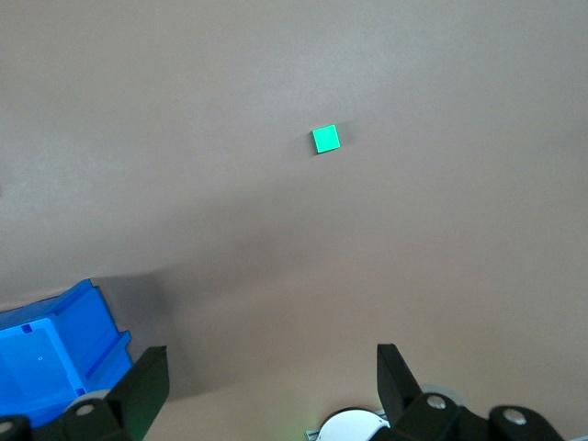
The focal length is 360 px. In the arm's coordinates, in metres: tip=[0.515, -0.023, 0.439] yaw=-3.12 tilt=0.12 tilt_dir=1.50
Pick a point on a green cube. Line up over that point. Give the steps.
Green cube: at (325, 137)
Spot straight below the gripper: (290, 195)
Error right in the image ≈ 0.057 m
Error up in the image ≈ 0.094 m
Image right, in the arm's axes = (cos(yaw), sin(yaw)) = (cos(-3.12), sin(-3.12)) = (-1.000, -0.022)
Image up, in the arm's axes = (-sin(yaw), cos(yaw)) = (0.022, -1.000)
Move = error right × image right + error up × image up = 0.057 × (-1.000, -0.022) + 0.094 × (0.022, -1.000) = (-0.055, -0.095) m
Target = tip + move = (0.515, -0.023) + (-0.055, -0.095) = (0.460, -0.118) m
Length of the move = √((-0.055)² + (-0.095)²) = 0.110 m
Already lined up (within 0.02 m)? 0.110 ≥ 0.02, so no
